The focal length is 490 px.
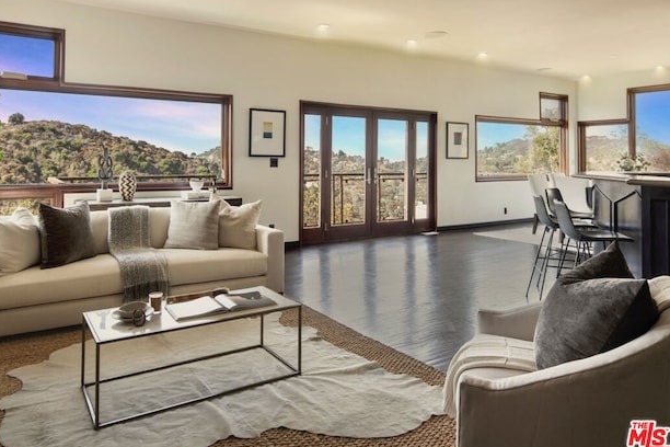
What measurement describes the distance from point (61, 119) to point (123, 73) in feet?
2.79

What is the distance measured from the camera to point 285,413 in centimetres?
231

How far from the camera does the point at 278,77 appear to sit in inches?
267

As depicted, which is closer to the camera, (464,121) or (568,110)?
(464,121)

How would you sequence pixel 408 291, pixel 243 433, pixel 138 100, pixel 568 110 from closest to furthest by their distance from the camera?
pixel 243 433, pixel 408 291, pixel 138 100, pixel 568 110

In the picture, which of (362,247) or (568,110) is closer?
(362,247)

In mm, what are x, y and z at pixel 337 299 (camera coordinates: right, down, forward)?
(23, 662, 4289)

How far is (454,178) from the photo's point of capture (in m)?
8.86

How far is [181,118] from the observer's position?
6.15m

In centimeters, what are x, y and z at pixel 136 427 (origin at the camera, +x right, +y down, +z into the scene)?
(-89, 91, 219)

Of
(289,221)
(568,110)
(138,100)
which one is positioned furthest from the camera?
(568,110)

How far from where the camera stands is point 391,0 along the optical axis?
5.28 meters

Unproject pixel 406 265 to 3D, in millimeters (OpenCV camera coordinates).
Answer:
(834, 490, 5747)

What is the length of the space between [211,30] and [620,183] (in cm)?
492

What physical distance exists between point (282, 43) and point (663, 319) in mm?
6283

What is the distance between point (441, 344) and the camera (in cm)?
324

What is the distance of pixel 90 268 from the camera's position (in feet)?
11.5

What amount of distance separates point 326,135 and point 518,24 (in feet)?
9.63

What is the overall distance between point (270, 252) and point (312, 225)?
312cm

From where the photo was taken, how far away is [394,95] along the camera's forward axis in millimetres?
7912

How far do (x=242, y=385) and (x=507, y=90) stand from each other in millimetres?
8506

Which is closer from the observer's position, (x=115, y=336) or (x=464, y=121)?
(x=115, y=336)

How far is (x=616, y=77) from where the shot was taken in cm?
1004
